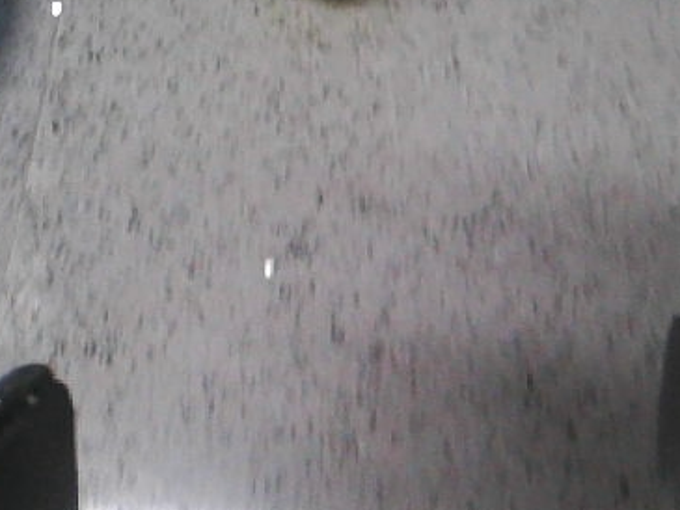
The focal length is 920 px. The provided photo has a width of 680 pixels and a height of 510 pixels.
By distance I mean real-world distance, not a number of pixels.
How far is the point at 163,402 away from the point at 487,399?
0.088 metres

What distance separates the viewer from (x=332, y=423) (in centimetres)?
25.1

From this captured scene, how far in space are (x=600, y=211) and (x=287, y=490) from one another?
0.114 meters

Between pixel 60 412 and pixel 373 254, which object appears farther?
pixel 373 254

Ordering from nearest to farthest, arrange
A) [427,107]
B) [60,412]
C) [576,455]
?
[60,412], [576,455], [427,107]

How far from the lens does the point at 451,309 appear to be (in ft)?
0.830

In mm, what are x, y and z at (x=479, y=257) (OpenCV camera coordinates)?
(39, 1, 255)

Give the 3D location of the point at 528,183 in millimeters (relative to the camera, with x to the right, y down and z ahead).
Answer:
(53, -20, 258)

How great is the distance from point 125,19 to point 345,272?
10.6cm

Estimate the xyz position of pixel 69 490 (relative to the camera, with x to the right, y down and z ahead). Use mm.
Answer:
(-33, 29, 118)

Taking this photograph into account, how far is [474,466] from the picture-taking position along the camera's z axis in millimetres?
245

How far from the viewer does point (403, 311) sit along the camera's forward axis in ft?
0.835

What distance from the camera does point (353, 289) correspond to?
257 millimetres

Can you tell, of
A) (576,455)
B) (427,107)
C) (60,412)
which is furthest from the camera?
(427,107)

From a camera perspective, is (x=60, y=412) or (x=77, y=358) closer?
(x=60, y=412)

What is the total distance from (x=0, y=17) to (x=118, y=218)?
7.8 cm

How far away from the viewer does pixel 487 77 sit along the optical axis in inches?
10.44

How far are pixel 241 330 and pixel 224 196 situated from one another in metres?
0.039

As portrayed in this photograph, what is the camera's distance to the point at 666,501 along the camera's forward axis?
23.9 centimetres

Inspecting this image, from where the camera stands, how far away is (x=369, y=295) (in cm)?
25.6

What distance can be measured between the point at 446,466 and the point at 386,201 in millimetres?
73

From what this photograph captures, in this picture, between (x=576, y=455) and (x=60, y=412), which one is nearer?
(x=60, y=412)

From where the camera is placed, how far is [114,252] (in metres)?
0.266
